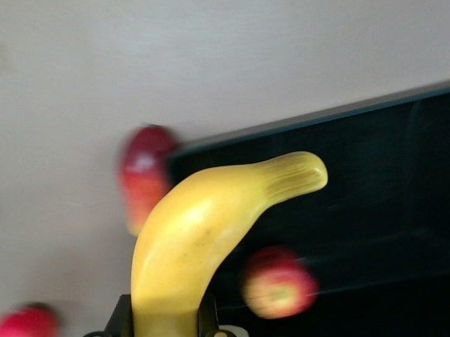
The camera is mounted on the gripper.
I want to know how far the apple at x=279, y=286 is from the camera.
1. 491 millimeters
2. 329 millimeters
2. 329 millimeters
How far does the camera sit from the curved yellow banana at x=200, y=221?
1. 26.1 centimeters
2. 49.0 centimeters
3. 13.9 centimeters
3. 13.9 centimeters
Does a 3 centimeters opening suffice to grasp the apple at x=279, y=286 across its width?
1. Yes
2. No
2. No
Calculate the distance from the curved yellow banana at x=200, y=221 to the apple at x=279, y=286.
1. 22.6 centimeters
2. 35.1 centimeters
1. 22.6 centimeters
